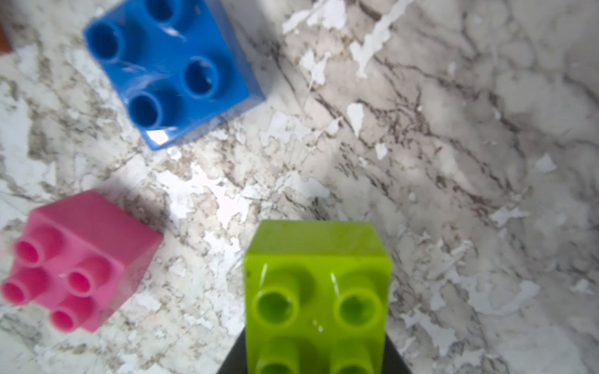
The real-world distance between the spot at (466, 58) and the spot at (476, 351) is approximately 11 centimeters.
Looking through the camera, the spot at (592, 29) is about 7 centimeters away.
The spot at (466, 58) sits 7 centimeters from the camera.
